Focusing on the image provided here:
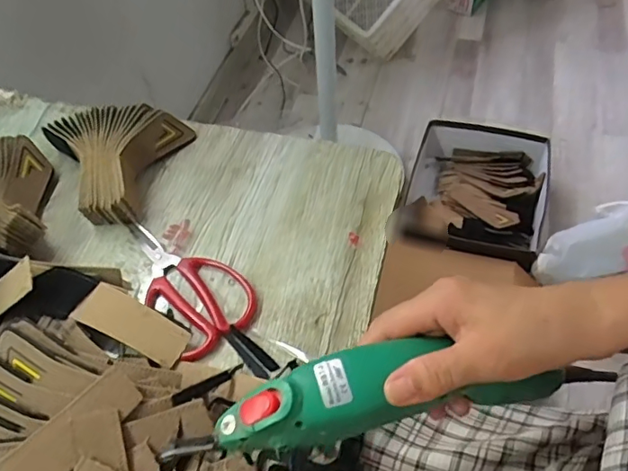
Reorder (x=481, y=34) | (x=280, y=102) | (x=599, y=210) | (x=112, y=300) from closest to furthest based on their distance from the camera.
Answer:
(x=112, y=300), (x=599, y=210), (x=280, y=102), (x=481, y=34)

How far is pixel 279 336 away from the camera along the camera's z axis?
484 mm

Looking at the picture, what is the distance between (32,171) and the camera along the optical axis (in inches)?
23.67

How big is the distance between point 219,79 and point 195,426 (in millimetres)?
1327

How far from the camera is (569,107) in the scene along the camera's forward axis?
4.628 feet

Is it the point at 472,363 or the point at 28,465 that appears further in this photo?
the point at 28,465

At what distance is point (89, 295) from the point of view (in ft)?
1.59

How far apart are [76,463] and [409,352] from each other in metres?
0.26

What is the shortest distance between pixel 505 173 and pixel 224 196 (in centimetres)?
82.2

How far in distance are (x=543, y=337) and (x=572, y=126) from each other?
1284 millimetres

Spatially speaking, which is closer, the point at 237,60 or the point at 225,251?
the point at 225,251

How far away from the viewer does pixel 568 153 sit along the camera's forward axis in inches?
53.43

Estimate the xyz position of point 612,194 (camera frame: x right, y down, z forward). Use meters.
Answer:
(0.716, -0.098, 1.287)

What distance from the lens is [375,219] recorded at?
1.841 feet

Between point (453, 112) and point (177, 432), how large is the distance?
1.27 meters

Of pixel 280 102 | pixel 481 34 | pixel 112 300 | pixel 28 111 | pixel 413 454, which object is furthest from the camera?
pixel 481 34

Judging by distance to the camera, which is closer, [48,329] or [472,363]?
[472,363]

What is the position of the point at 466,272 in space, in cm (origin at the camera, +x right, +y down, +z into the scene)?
(30.4, 7.4, 106.9)

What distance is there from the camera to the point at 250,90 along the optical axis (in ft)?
5.42

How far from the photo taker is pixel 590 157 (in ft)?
4.42

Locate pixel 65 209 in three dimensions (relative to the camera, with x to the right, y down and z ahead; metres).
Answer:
(-0.278, -0.029, 0.599)

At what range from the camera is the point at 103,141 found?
586mm

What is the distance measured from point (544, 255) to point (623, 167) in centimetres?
50.3
